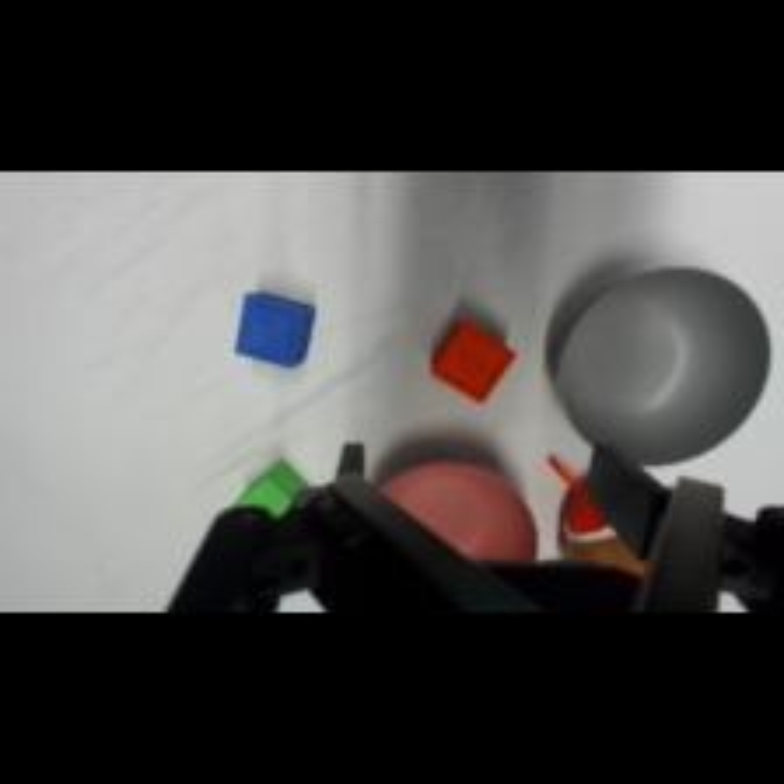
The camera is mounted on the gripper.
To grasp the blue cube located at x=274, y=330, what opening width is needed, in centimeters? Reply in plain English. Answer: The width across the blue cube located at x=274, y=330 works out to 5.9 cm.
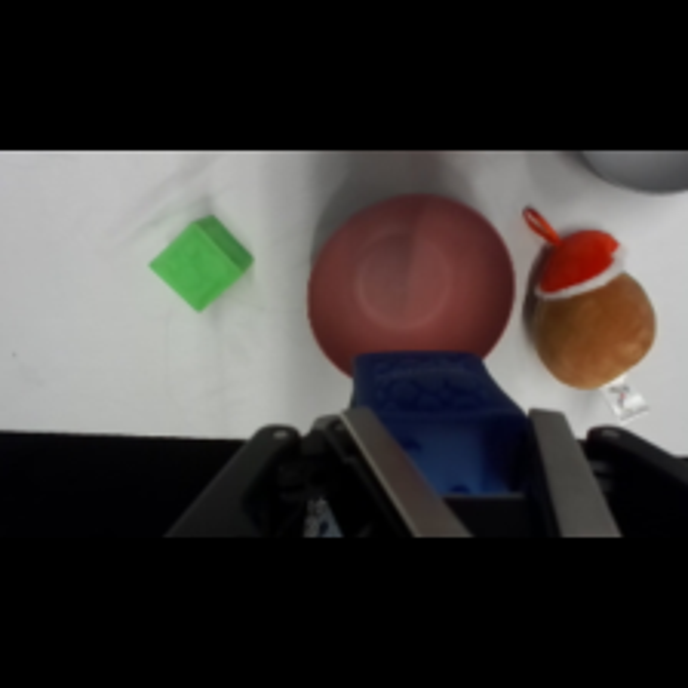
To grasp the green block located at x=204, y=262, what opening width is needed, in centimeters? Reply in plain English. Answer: The width across the green block located at x=204, y=262 works out to 6.4 cm.
